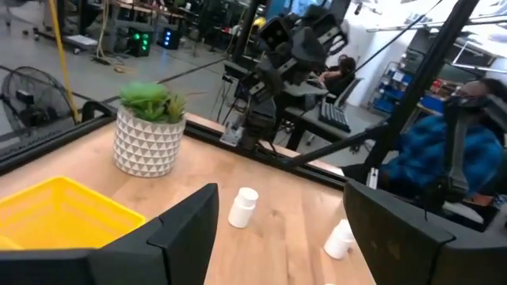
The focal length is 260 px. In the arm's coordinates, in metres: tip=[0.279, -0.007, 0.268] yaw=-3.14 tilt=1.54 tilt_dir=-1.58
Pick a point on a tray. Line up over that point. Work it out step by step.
Tray: pixel (55, 214)
Spot straight below the gripper: below the picture
Error right in the picture ~ -0.229 m
Error up in the picture ~ 0.214 m
Picture right, in the arm's axes = (cos(yaw), sin(yaw)) = (cos(-3.14), sin(-3.14)) = (-1.000, -0.002)
Picture up, in the arm's axes = (-sin(yaw), cos(yaw)) = (0.002, -1.000)
Move = error right * picture right + error up * picture up = -0.229 * (-1.000, -0.002) + 0.214 * (0.002, -1.000) = (0.229, -0.214) m
Target = tip + move = (0.279, -0.007) + (0.229, -0.214) = (0.508, -0.221) m
Distance to move = sqrt(0.229**2 + (-0.214)**2) = 0.313 m
Lined up before the move (within 0.02 m)? 0.313 >= 0.02, so no
